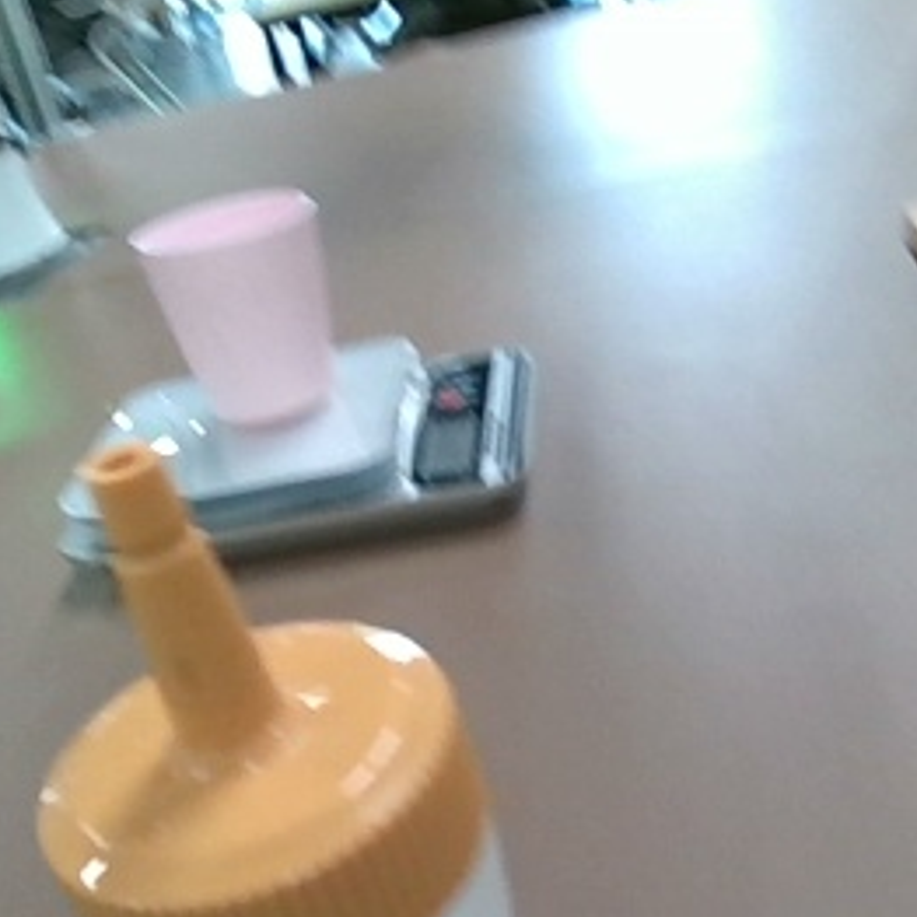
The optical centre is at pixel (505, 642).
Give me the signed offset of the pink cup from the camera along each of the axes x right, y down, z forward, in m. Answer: (-0.109, -0.151, 0.545)
